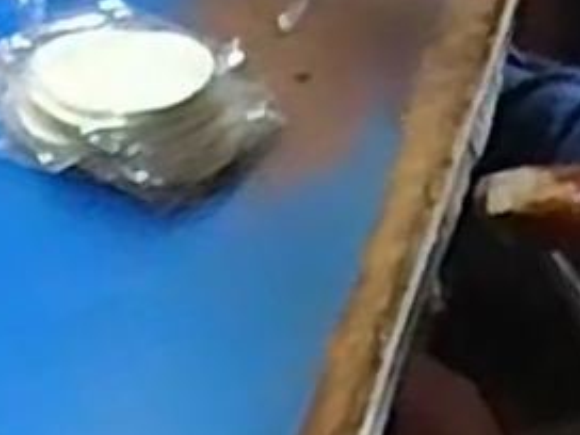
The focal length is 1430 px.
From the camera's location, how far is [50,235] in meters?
0.67

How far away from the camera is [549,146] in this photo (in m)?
0.86

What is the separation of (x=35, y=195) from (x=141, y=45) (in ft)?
0.28

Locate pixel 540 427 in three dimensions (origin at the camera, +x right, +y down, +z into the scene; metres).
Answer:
(0.175, 0.148, 0.987)

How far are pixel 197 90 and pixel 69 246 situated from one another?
0.09 metres

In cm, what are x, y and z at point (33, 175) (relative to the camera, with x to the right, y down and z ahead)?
(-11.9, -1.9, 69.4)

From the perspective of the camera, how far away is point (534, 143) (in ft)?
2.82

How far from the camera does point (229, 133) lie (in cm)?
70.2

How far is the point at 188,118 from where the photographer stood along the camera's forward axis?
68.5 cm

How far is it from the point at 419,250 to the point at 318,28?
0.552 ft

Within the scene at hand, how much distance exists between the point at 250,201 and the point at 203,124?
0.04 m

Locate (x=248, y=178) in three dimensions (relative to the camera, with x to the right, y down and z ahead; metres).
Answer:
(-0.019, -0.019, 0.706)

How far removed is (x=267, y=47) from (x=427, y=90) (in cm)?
9.0

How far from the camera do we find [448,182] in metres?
0.72

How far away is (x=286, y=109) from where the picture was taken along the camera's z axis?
733 millimetres

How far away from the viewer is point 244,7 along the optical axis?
0.81 metres

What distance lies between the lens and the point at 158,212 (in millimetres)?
685
